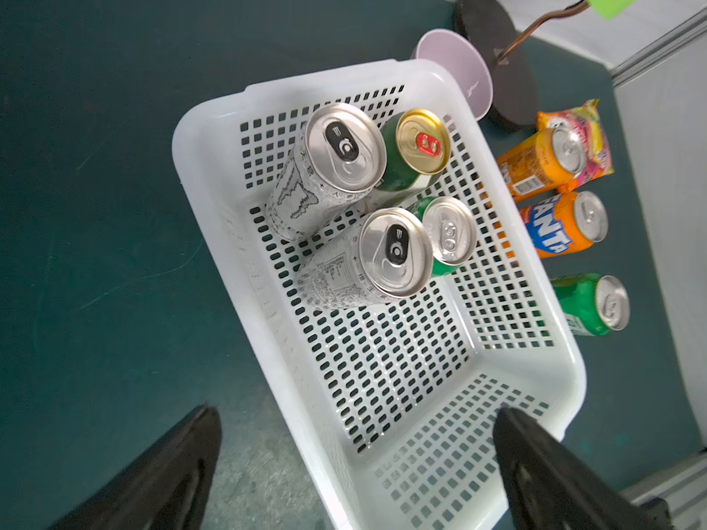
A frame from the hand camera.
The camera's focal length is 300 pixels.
Point (669, 229) is more remote from the camera than point (494, 169) by 30.6 centimeters.
From the look of it, point (693, 66) is 54.7 centimeters from the camera.
Point (570, 323) is at a depth of 31.7 centimeters.
In this photo, of point (557, 100) and point (140, 245), the more distant one is point (557, 100).
